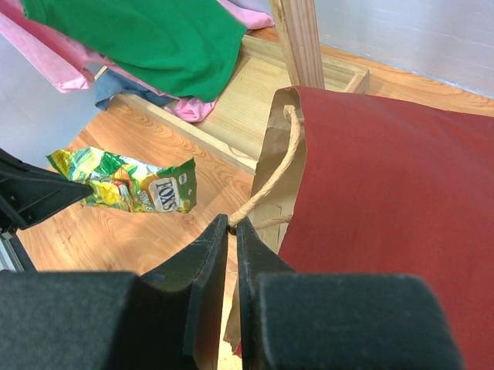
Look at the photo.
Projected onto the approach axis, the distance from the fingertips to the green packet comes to 14cm.
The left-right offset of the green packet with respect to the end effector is 13cm left.
